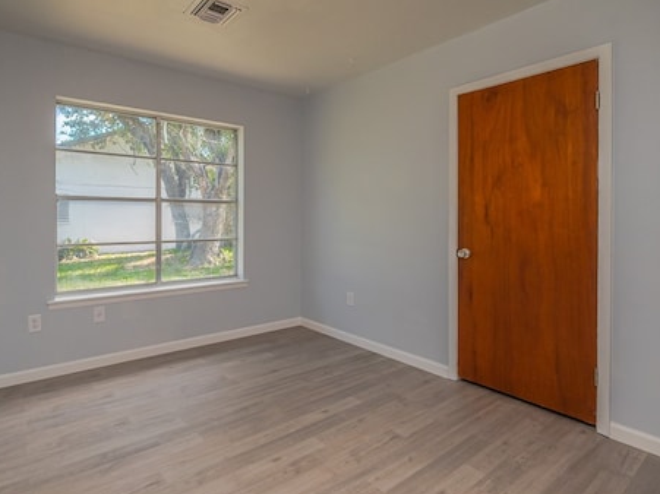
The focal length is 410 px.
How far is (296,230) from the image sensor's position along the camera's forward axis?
14.7 feet

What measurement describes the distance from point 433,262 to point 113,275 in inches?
104

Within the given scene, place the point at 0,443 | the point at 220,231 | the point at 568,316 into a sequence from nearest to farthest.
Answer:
the point at 0,443 → the point at 568,316 → the point at 220,231

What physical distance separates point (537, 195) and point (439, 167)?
0.75 m

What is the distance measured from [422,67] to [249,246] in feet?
7.42

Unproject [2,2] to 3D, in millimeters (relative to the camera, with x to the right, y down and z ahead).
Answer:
(-1980, -1479, 2274)

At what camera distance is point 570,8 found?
245 centimetres

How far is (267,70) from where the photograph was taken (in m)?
3.55

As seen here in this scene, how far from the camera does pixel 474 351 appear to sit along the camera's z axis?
9.87 feet

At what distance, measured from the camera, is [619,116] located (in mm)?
2289

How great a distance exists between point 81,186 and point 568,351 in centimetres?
363

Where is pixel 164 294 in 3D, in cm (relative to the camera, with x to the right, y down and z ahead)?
(-148, 42, 351)

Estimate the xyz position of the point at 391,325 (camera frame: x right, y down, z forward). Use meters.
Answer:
(0.52, 0.67, 3.57)

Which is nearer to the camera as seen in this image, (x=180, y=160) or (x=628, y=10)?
(x=628, y=10)

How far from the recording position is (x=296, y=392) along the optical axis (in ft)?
9.21

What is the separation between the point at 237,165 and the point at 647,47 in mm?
3189

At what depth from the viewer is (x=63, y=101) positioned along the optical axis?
297cm

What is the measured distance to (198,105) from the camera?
3.65m

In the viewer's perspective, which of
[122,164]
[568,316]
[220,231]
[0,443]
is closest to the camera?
[0,443]

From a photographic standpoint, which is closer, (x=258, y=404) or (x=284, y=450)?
(x=284, y=450)

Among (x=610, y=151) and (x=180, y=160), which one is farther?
(x=180, y=160)

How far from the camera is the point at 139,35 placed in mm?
2780

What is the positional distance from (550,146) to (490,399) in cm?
166
